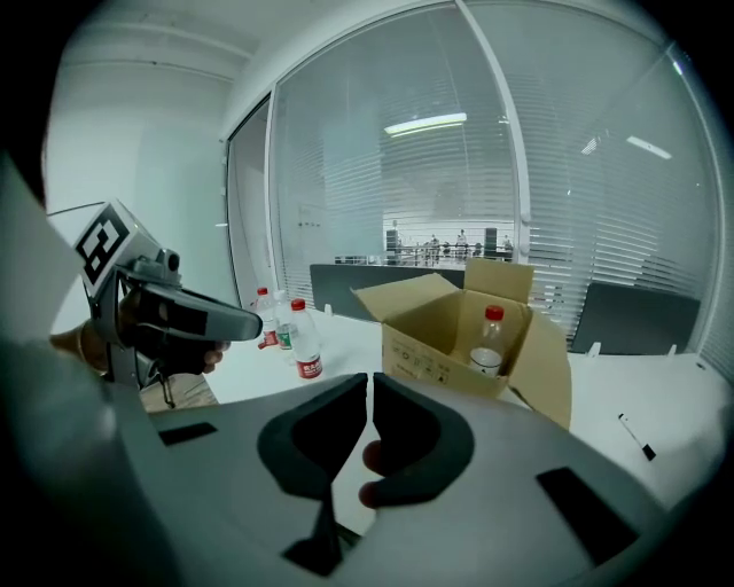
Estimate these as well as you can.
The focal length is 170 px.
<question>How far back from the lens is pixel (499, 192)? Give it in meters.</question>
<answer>0.44 meters or so.</answer>
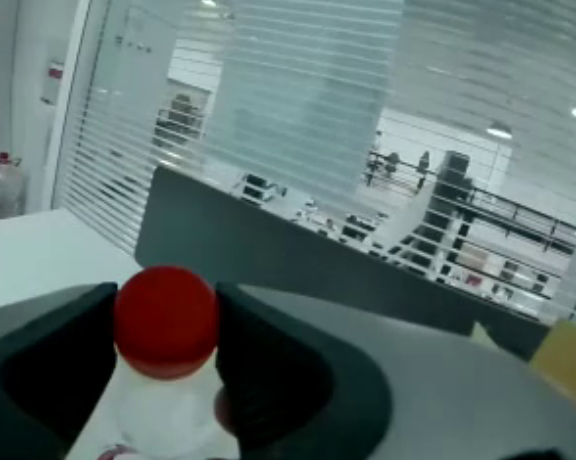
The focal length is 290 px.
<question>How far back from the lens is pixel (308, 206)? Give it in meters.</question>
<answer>0.57 meters or so.</answer>
